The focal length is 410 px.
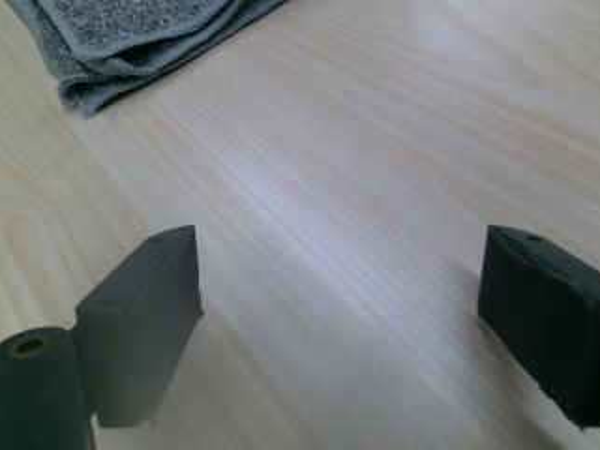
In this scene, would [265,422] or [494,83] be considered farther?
[494,83]

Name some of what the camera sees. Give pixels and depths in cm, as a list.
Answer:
- towel (134, 36): 16.6 cm

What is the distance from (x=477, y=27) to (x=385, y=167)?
0.080 m

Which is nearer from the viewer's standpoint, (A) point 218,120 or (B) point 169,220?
(B) point 169,220

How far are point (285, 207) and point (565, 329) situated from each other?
0.275 ft

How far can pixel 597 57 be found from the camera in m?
0.145

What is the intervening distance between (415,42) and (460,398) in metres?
0.132

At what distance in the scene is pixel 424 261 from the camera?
0.378 feet

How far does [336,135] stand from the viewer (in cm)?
14.3

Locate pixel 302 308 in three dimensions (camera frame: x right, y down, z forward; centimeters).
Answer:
(0.1, 2.3, 11.3)

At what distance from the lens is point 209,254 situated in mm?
126

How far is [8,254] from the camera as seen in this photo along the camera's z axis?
13.7 cm

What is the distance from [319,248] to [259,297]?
23 mm

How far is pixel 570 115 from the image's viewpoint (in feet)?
0.438

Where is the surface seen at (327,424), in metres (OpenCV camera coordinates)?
(0.007, 0.048, 0.098)

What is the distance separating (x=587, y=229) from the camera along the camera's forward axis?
0.372 ft

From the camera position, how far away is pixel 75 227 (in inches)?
5.44

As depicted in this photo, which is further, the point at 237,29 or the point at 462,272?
the point at 237,29
